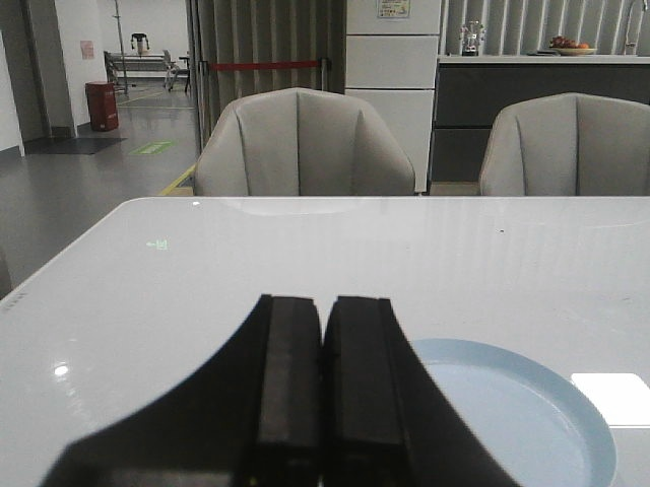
1. farther from camera: the surface at x=540, y=118 or the surface at x=274, y=371?
The surface at x=540, y=118, by depth.
2. Length of the straight line joining the surface at x=242, y=99 and the surface at x=253, y=213? Answer in mm.
Roughly 443 millimeters in a straight line.
3. What distance separates the surface at x=268, y=198 from the camera? Answer in mm.
Around 901 millimeters.
4. How much more distant than the surface at x=253, y=213 is the surface at x=209, y=169? Answer in mm.
It's 233 millimeters farther away.
